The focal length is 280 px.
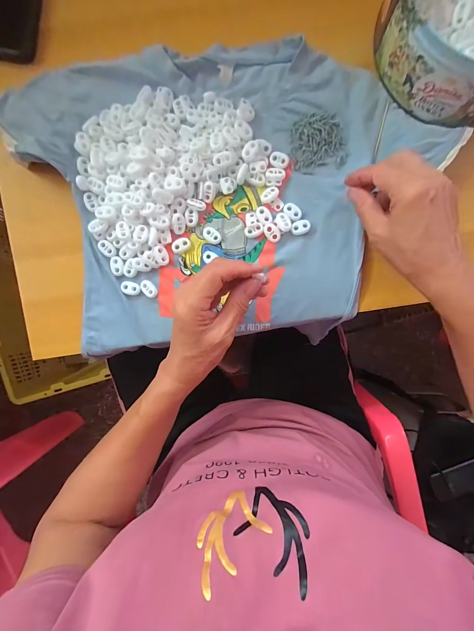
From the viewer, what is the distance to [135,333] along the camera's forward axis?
33.8 centimetres

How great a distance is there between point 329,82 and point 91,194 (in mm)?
295

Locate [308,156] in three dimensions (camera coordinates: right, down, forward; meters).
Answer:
(0.083, -0.182, 0.329)

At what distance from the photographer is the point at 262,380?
527 mm

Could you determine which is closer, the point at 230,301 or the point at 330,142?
the point at 230,301

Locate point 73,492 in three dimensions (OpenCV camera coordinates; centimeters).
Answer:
(-17.4, 18.8, 29.4)

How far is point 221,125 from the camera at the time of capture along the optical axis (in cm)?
31.9

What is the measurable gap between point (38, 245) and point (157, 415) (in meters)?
0.267

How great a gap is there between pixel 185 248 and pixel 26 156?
183 mm

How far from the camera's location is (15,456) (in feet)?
2.198

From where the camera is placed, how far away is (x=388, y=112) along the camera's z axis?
1.056ft

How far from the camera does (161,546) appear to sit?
7.55 inches

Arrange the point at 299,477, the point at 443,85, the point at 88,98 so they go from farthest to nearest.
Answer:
the point at 88,98, the point at 443,85, the point at 299,477

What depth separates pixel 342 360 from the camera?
48.1cm

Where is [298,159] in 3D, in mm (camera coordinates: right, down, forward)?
(72, -179, 330)

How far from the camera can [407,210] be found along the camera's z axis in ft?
0.805

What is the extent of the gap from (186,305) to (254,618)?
213 mm

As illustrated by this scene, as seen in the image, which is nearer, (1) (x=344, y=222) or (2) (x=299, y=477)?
(2) (x=299, y=477)

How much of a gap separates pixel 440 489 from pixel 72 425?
2.957ft

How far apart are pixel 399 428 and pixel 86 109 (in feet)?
1.867

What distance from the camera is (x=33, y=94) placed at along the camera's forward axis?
334 millimetres

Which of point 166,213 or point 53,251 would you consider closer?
point 166,213

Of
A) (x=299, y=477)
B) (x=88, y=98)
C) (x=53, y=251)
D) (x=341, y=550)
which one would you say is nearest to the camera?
(x=341, y=550)
